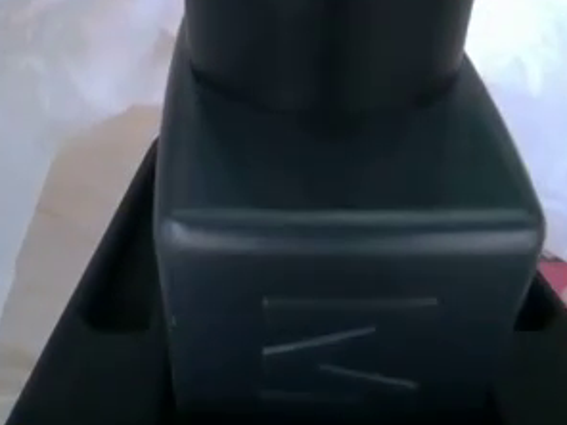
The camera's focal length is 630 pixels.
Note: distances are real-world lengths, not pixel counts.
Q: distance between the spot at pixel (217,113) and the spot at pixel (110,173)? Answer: 13.5 cm.
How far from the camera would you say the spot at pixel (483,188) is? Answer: 6.1 cm.
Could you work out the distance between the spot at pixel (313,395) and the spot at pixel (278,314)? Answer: 1.3 cm.
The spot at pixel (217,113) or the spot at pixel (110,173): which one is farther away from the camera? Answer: The spot at pixel (110,173).
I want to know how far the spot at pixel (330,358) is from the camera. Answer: 6.6 cm.
